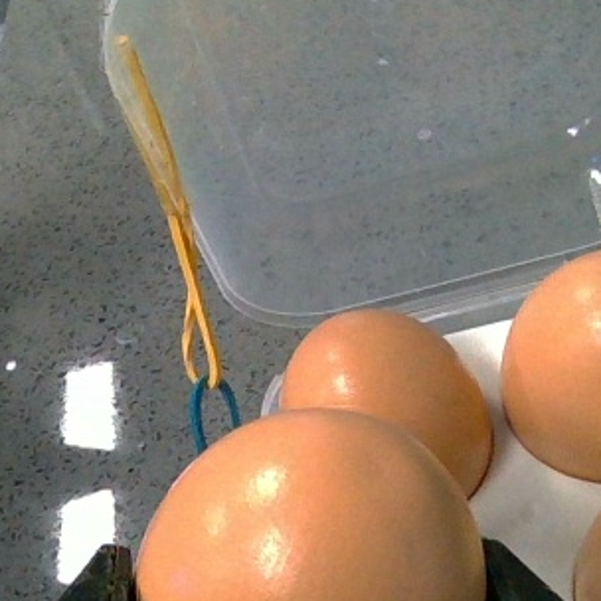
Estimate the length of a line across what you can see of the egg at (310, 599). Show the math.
True size ≈ 3.8 cm
Opposite edges: (139, 599), (483, 599)
Apparent size = 483 - 139 = 344 px
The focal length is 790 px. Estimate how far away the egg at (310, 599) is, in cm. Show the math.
Distance = focal length × true size / apparent size = 790 × 3.8 / 344 = 8.7 cm
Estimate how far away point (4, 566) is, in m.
0.220
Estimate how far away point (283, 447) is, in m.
0.088
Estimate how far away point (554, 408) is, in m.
0.147
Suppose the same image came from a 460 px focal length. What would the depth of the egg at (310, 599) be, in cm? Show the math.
Distance = focal length × true size / apparent size = 460 × 3.8 / 344 = 5.1 cm
